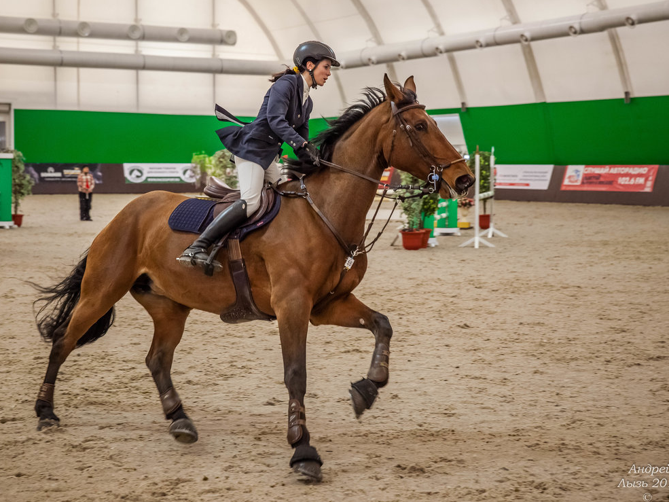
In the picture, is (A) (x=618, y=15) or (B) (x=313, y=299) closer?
(B) (x=313, y=299)

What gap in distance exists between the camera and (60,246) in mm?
14091

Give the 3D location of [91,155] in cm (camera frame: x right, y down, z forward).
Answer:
(-1081, -426, 3116)

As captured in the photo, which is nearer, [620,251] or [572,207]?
[620,251]

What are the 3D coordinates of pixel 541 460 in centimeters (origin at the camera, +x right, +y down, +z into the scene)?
(114, 115, 396)

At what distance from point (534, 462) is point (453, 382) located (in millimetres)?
1639

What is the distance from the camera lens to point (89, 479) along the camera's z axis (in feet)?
12.1

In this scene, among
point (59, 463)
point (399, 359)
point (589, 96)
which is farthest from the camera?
point (589, 96)

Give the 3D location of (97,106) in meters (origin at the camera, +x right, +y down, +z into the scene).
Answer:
(-10.54, -6.40, 31.15)

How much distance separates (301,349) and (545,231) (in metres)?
13.8

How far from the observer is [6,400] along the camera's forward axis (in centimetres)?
503

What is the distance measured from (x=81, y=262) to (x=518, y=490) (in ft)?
10.5

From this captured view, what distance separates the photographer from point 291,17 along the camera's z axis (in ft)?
105

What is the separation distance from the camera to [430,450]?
4123mm

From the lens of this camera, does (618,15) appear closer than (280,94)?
No

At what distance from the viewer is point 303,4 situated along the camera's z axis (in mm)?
30641

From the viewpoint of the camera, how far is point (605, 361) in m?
6.15

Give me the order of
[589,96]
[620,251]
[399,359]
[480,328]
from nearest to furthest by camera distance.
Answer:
[399,359]
[480,328]
[620,251]
[589,96]

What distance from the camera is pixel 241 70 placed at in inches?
1220

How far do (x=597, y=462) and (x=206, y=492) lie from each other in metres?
2.10

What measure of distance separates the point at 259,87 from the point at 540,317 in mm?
28113

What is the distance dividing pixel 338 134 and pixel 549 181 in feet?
72.9

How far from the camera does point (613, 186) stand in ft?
75.8
